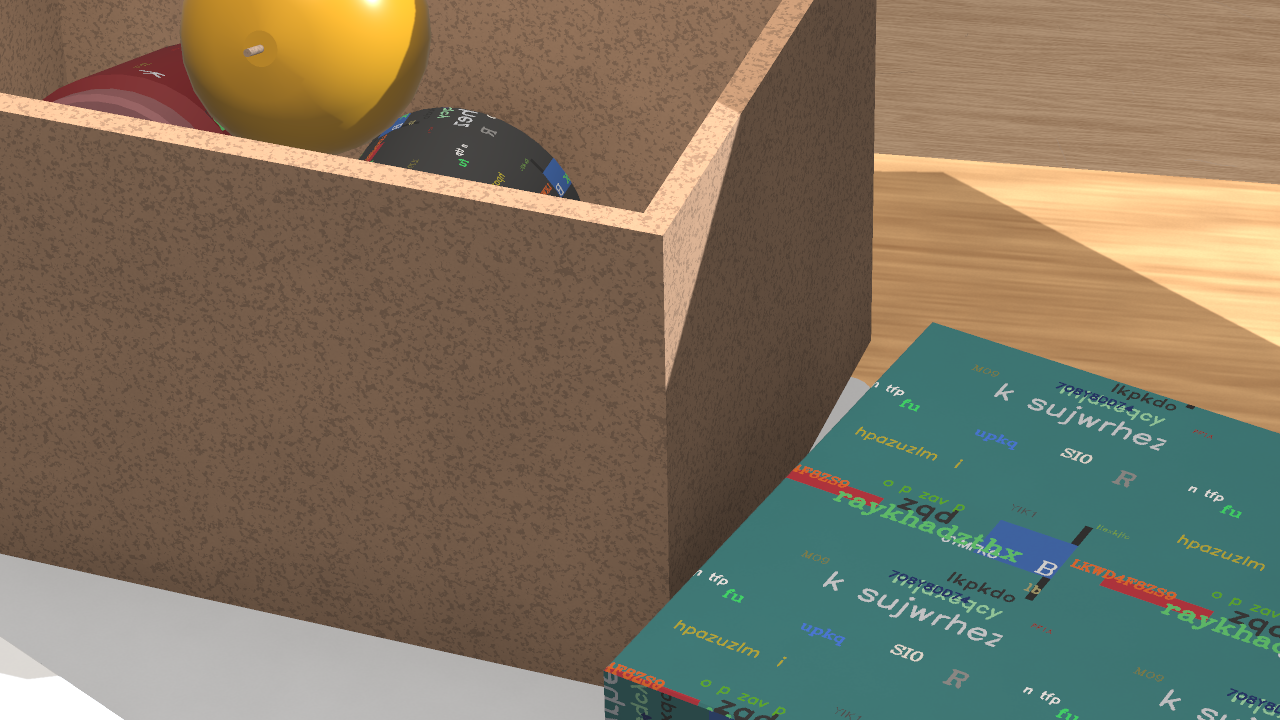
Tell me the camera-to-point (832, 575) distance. Approximately 1.30 m
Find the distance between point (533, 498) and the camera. Approximately 1.31 m
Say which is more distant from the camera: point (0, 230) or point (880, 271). Point (880, 271)
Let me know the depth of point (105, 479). Approximately 1.36 m
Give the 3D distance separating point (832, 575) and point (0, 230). Approximately 0.27 m
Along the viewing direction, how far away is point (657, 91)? Approximately 1.45 m
